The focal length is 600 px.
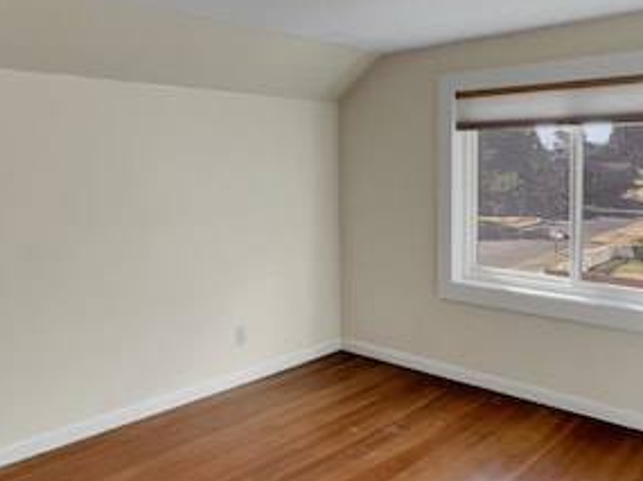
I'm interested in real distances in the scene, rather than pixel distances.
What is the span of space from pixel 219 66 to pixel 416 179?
4.71 feet

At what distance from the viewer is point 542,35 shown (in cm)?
324

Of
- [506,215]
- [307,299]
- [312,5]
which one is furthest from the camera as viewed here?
[307,299]

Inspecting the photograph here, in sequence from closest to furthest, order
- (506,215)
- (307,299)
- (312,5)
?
(312,5), (506,215), (307,299)

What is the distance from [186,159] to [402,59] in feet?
5.12

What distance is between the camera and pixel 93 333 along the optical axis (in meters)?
3.59

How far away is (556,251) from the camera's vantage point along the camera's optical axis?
348 cm

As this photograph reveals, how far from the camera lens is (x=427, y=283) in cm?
408

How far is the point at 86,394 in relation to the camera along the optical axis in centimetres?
359

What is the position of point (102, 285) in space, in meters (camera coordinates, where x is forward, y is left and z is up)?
(3.61, 1.15, -0.23)

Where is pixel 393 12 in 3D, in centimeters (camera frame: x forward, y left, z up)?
(302, -39, 118)

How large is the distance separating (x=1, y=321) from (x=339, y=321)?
2260mm

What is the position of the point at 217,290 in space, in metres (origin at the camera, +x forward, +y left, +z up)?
(4.07, 0.61, -0.30)

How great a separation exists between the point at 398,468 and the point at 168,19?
2477mm

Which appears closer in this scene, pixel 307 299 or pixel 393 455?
pixel 393 455

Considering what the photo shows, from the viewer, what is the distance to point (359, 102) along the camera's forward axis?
439 centimetres

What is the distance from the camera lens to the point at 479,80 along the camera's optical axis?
3.57 meters

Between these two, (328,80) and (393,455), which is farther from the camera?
(328,80)

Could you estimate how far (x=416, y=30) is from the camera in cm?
340

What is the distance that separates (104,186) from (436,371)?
2348 mm

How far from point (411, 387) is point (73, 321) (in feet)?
6.54

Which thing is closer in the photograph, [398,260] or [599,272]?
[599,272]

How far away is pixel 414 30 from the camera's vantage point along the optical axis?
11.2ft
